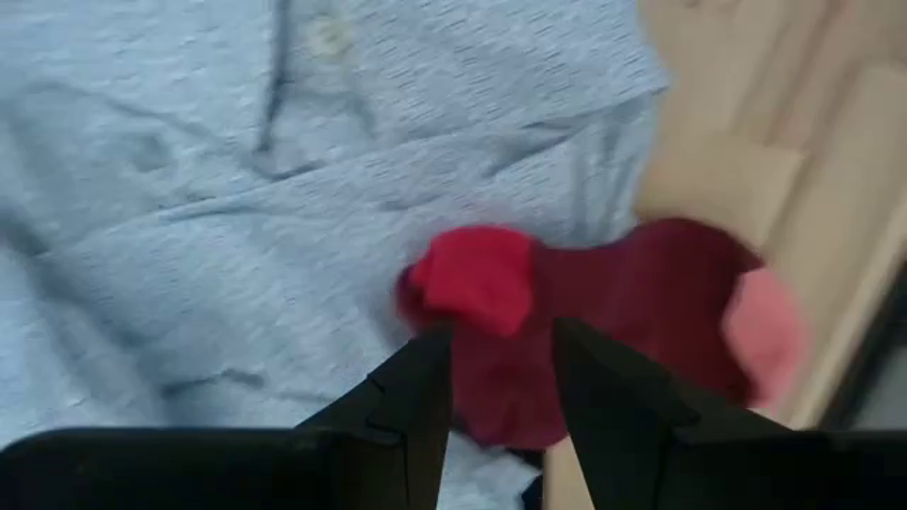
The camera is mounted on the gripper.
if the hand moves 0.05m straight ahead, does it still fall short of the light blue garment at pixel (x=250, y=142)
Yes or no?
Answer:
No
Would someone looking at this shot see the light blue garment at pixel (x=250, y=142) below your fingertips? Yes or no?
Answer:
No
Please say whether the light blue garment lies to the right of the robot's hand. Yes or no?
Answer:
No
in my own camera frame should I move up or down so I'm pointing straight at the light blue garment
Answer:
Up
